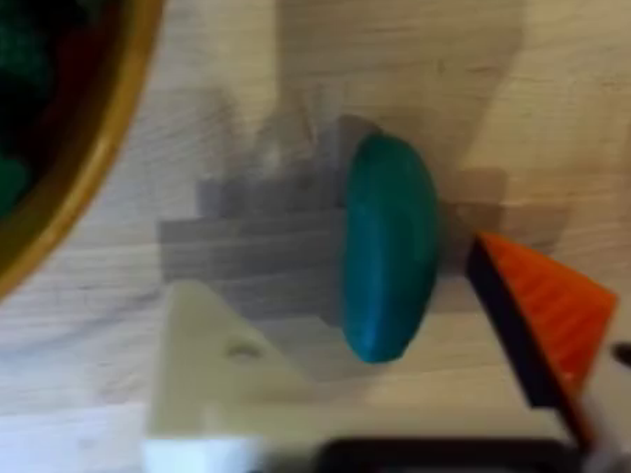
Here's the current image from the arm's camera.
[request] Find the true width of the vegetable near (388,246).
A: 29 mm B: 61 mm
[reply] A: 29 mm
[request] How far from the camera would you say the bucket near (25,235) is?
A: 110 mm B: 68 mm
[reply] B: 68 mm
